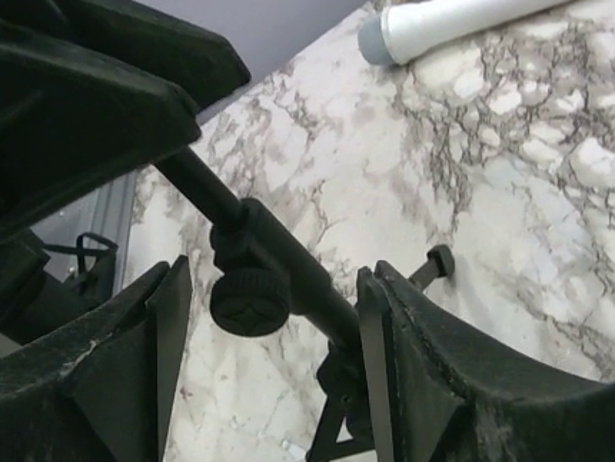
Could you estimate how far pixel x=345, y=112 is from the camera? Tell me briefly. 48.6 cm.
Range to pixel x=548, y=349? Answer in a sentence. The camera is 25.4 cm from pixel x=548, y=349.
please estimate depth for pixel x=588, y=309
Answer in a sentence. It's about 25.5 cm away.
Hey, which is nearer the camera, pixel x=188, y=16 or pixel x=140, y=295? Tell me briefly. Pixel x=140, y=295.
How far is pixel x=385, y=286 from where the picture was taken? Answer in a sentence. That's 12.1 cm.
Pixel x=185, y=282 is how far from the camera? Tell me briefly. Around 13.8 cm.
